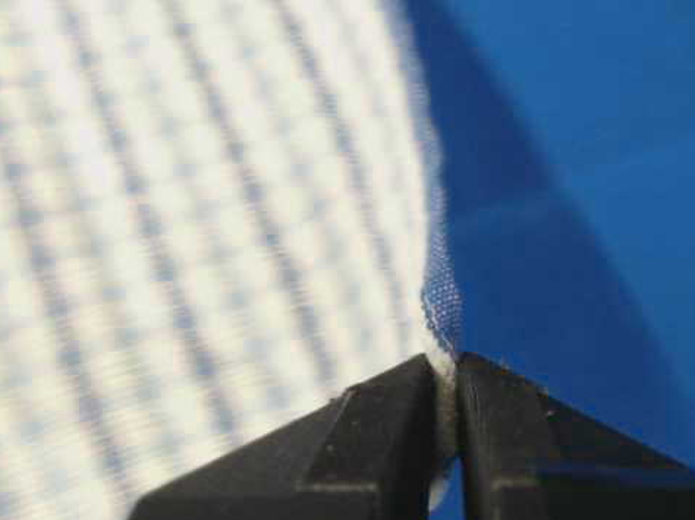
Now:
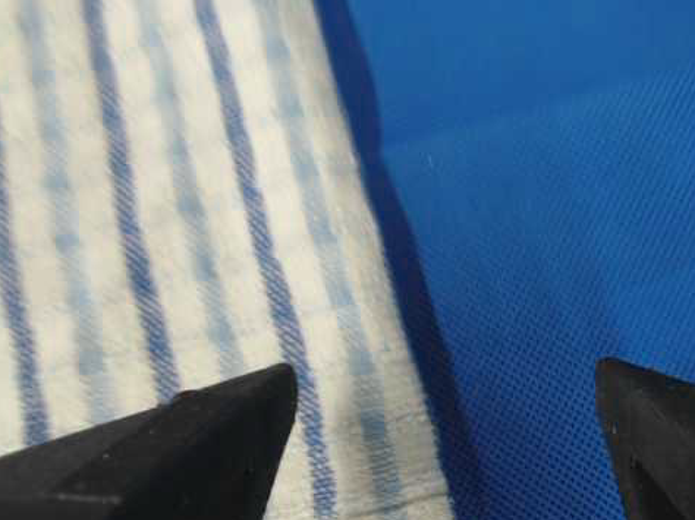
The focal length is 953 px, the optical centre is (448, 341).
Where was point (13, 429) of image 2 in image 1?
out of view
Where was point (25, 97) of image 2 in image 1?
out of view
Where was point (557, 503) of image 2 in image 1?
out of view
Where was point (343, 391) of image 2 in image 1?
out of view
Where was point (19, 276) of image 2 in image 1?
out of view
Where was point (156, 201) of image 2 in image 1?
out of view
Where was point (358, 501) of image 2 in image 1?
out of view
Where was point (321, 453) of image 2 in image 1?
out of view
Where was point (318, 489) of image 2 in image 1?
out of view
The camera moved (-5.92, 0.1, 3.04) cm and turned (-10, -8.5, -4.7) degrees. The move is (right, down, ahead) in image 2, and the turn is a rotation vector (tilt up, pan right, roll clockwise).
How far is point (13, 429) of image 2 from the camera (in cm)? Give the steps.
Match in image 1: out of view, so can't triangulate
Depth by eye ~ 18.8 cm
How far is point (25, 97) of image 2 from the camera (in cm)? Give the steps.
Match in image 1: out of view, so can't triangulate
Depth by eye ~ 19.9 cm
